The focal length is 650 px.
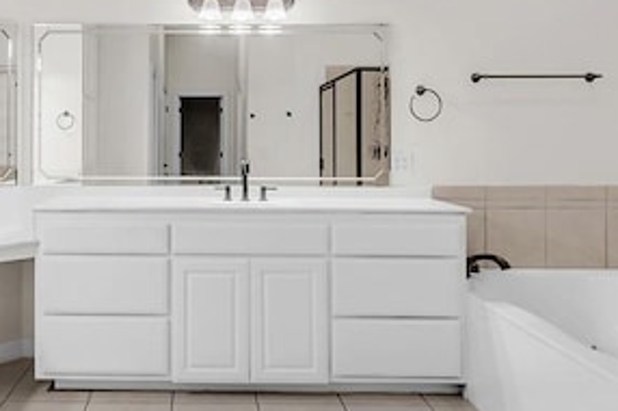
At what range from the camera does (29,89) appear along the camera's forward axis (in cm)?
317

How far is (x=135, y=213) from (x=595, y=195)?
7.80 ft

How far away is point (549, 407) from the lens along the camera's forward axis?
252cm

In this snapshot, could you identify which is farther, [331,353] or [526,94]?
[526,94]

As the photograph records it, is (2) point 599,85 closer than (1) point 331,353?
No

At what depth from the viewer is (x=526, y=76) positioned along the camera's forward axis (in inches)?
142

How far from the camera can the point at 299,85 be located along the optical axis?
3490 millimetres

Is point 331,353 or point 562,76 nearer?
point 331,353

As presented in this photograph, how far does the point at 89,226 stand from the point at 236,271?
2.28 feet

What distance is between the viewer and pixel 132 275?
289 centimetres

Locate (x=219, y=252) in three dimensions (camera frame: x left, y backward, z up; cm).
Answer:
(41, -294, -21)

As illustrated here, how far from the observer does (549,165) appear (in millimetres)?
3692

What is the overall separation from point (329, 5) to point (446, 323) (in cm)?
167

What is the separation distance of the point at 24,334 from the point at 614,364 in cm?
265

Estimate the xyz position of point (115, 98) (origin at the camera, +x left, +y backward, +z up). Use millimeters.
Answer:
(1023, -3302, 565)

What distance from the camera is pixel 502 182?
366 centimetres

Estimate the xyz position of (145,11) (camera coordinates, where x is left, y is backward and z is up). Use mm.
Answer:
(857, -3276, 1018)

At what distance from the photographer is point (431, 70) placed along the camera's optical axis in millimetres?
3554

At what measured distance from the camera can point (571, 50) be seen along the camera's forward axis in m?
3.65

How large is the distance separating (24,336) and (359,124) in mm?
2107

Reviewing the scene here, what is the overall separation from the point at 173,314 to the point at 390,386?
1037 millimetres
